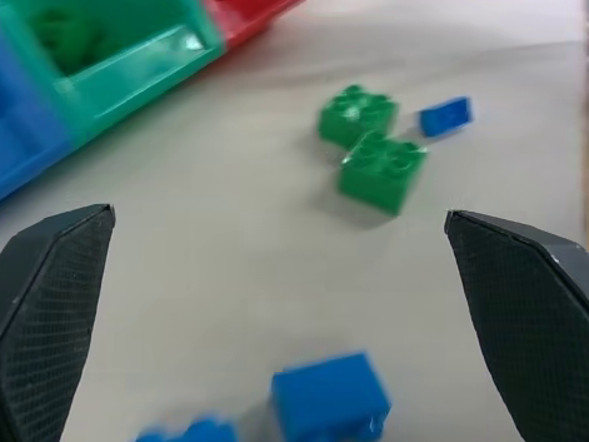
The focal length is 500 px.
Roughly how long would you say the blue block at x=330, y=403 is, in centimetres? 3.3 cm
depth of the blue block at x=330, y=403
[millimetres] 143 mm
